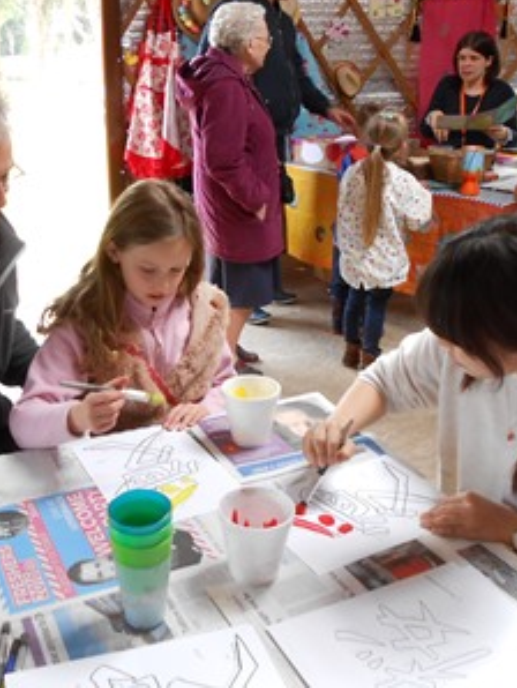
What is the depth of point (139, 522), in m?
0.72
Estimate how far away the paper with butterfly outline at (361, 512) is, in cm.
88.0
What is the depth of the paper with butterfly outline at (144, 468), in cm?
97.8
